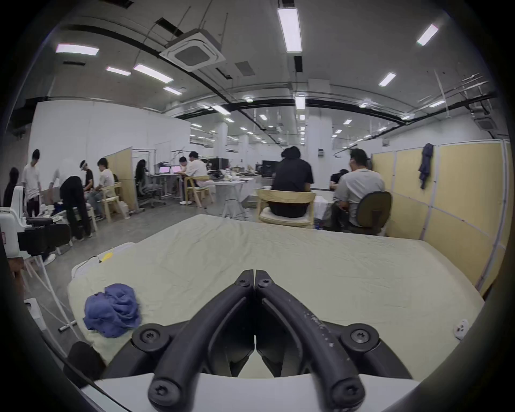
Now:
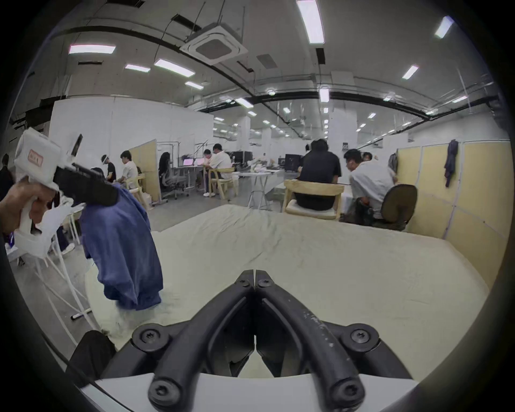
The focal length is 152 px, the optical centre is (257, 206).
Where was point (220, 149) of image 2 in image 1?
[195, 156]
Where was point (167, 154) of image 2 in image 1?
[144, 161]
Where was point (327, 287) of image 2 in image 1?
[297, 294]
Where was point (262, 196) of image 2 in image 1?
[238, 204]
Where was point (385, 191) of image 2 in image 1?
[361, 197]
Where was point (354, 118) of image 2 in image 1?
[329, 124]
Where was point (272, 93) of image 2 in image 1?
[249, 100]
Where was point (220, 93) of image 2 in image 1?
[198, 99]
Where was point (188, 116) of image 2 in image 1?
[165, 122]
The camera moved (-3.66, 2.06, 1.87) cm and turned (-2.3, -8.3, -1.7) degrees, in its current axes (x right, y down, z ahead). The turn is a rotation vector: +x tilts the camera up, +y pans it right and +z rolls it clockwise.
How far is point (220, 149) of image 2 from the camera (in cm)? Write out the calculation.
Same point in image 1: (195, 156)
Lens distortion: too large to triangulate
Depth ≈ 327.7 cm
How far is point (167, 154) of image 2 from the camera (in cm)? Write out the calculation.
Same point in image 1: (144, 161)
Lens distortion: too large to triangulate
Depth ≈ 294.3 cm
